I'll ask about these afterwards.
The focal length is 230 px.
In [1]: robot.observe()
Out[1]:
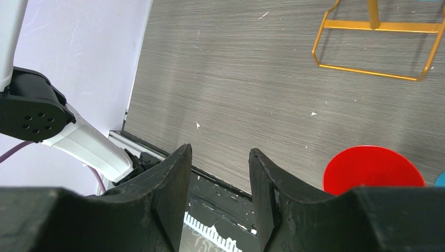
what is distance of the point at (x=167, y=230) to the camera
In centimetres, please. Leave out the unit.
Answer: 8.5
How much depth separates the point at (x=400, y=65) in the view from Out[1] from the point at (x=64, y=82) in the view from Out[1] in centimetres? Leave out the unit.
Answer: 31.9
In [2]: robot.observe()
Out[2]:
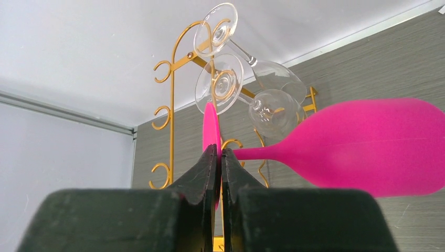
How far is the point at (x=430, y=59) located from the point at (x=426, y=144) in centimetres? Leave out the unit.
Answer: 41.6
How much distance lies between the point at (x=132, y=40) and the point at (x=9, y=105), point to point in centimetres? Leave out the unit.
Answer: 51.4
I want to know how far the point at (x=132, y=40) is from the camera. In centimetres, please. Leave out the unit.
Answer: 52.1
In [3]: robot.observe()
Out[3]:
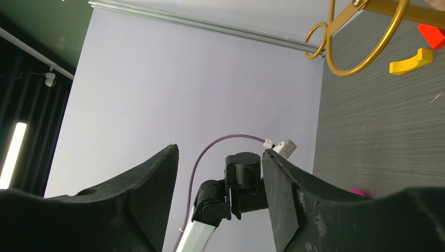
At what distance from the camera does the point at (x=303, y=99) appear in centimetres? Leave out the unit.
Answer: 94.4
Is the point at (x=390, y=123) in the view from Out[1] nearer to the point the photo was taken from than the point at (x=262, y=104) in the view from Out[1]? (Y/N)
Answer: Y
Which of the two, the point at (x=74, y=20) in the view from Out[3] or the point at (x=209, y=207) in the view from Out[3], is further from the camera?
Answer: point at (x=74, y=20) in the view from Out[3]
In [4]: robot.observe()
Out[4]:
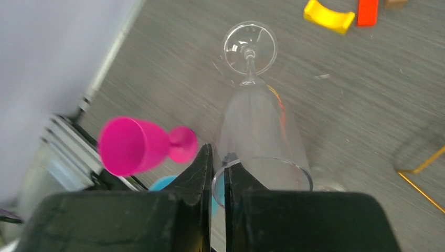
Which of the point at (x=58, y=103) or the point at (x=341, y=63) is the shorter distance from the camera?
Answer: point at (x=341, y=63)
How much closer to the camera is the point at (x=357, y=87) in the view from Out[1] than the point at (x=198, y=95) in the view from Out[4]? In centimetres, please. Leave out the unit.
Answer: 8.7
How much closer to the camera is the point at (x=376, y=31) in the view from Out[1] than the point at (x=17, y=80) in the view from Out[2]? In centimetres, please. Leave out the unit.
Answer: 27.8
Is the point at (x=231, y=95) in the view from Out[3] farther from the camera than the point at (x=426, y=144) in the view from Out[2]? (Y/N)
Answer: Y
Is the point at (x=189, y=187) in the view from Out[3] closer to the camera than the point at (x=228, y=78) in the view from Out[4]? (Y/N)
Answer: N
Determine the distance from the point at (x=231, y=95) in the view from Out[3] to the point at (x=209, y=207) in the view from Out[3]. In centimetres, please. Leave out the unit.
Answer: 54.1
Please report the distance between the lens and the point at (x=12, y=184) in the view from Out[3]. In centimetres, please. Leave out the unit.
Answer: 191.7
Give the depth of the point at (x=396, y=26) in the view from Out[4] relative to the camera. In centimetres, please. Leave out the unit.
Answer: 35.4
